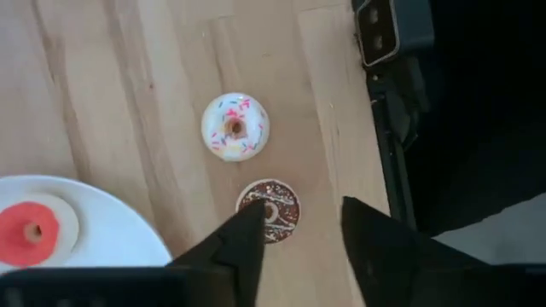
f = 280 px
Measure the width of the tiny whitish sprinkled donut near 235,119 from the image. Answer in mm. 49
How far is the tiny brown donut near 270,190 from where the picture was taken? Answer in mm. 203
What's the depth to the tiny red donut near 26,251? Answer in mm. 183
